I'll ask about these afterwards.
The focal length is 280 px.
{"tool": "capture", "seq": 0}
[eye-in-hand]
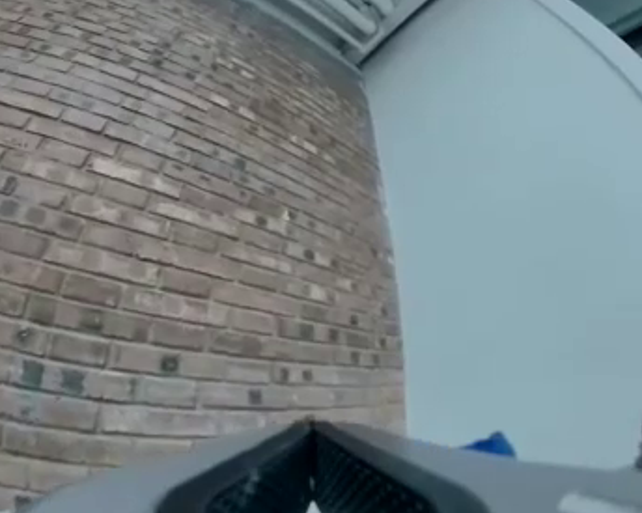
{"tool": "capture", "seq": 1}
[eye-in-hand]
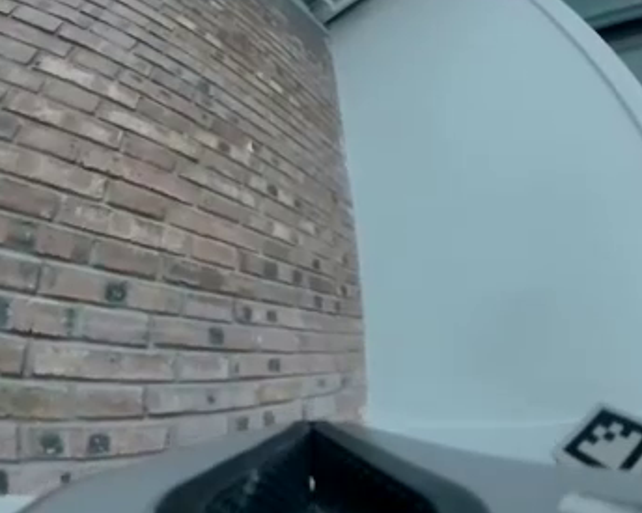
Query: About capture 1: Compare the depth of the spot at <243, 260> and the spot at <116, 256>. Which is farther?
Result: The spot at <243, 260>.
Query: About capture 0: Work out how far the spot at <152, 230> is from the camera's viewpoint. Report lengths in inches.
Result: Roughly 21.5 inches.
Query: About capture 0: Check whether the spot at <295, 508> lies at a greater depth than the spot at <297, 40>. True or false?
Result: False.
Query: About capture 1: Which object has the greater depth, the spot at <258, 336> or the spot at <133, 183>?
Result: The spot at <258, 336>.
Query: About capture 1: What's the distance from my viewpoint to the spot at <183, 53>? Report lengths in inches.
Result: Roughly 24.1 inches.
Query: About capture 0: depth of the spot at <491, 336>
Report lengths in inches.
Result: Roughly 29.5 inches.
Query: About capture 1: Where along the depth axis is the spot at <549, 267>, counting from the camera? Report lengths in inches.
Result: Roughly 26.2 inches.
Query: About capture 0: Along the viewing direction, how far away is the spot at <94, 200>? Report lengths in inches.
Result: Roughly 18.9 inches.
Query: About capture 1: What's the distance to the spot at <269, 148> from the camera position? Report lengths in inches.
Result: Roughly 30.9 inches.
